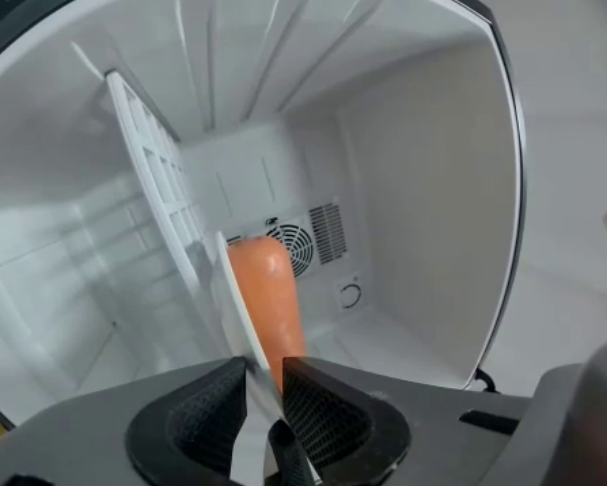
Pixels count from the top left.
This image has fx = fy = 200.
The estimated depth of point 114,185 from the camera is 177 mm.
The estimated depth of point 421,274 from the camera is 248 mm.
The estimated depth of point 361,148 from the camera is 262 mm.
The estimated depth of point 444,207 from the camera is 193 mm.
The estimated depth of point 370,272 from the camera is 350 mm.
The estimated depth of point 450,245 from the camera is 201 mm.
The range from the camera to point 311,145 is 266 mm.
